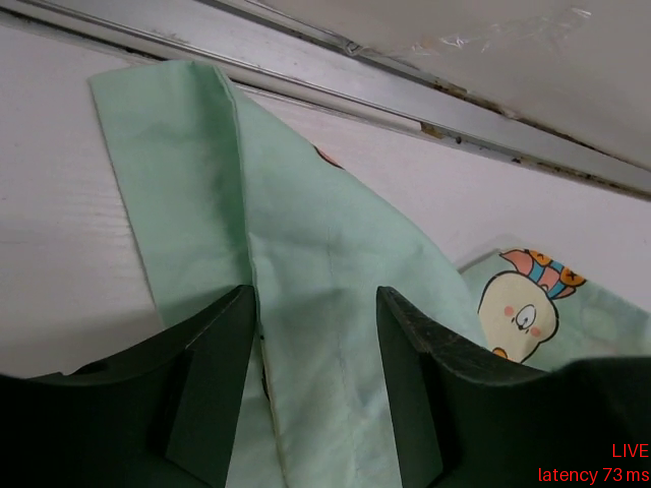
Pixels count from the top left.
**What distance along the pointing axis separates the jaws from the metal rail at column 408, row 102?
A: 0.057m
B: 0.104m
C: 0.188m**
B

